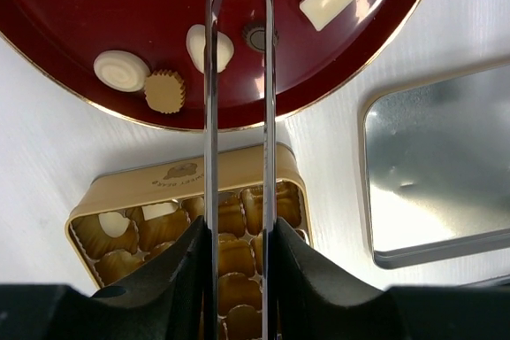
the plate at [64, 15] z-depth (centimeters) ... 23.2
the plate at [64, 15] sideways distance from gripper (centimeters; count right as positive) ... -11.9
